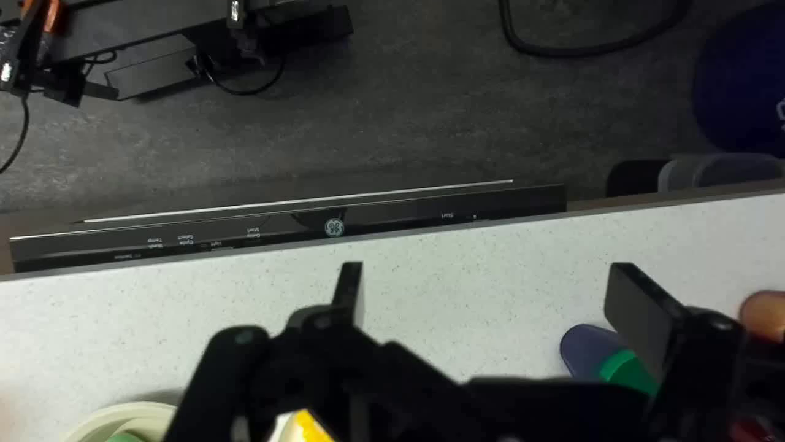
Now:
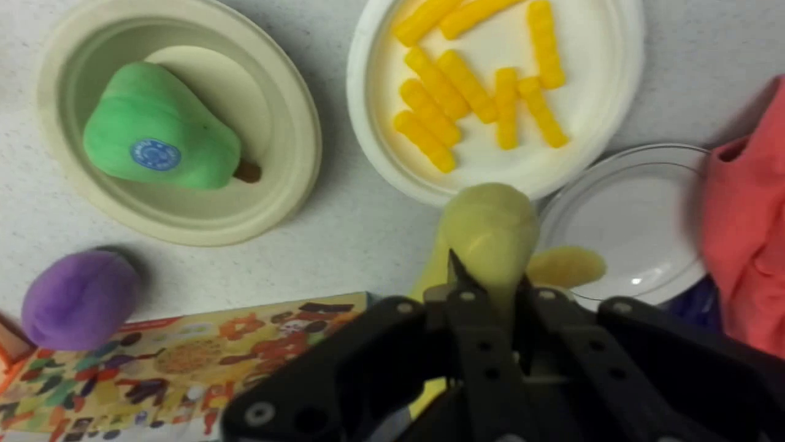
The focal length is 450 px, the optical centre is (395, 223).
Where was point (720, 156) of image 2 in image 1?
out of view
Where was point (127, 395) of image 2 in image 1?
out of view
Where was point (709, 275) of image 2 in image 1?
out of view
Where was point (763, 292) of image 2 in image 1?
out of view
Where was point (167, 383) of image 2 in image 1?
out of view
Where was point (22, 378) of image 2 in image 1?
out of view
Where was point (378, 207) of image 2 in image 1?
out of view
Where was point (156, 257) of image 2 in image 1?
out of view
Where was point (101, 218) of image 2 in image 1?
out of view
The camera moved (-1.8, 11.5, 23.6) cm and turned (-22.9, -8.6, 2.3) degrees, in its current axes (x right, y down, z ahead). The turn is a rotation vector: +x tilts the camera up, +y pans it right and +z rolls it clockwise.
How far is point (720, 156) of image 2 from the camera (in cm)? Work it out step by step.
In image 1: out of view, so can't triangulate
Depth ≈ 29.3 cm
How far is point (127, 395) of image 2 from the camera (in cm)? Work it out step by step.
In image 1: out of view, so can't triangulate
Depth ≈ 31.2 cm
